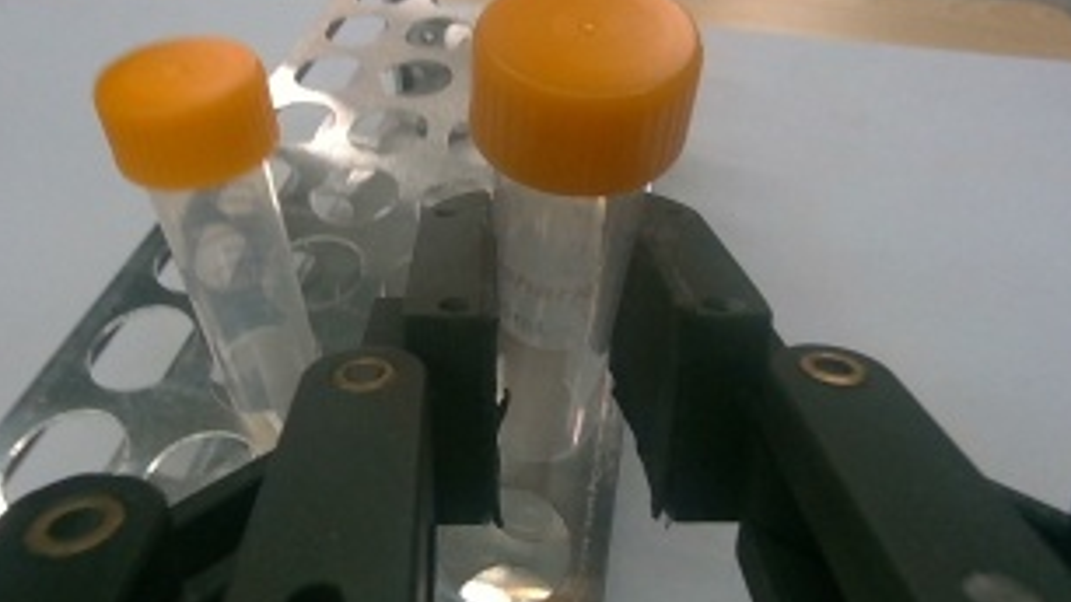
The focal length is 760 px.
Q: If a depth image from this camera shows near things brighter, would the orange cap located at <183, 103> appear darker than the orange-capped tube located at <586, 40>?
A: yes
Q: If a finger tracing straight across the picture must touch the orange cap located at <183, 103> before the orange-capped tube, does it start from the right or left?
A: left
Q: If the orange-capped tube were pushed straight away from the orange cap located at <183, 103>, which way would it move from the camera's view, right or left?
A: right
